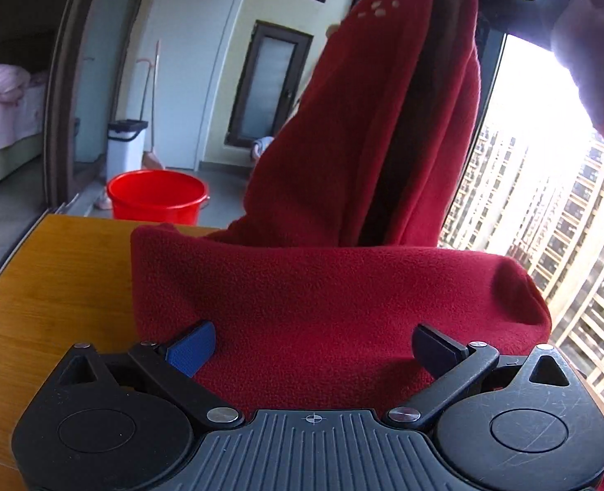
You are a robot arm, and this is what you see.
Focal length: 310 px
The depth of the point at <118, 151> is 142.8 centimetres.
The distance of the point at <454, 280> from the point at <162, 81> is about 228.3 centimetres.
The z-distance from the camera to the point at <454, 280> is 16.0 centimetres.
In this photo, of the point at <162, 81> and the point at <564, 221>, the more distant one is the point at <162, 81>.
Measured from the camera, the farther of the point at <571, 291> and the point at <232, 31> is the point at <232, 31>.
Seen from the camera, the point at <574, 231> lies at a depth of 72.6 centimetres.
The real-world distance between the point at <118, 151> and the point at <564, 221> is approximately 206.3 centimetres.
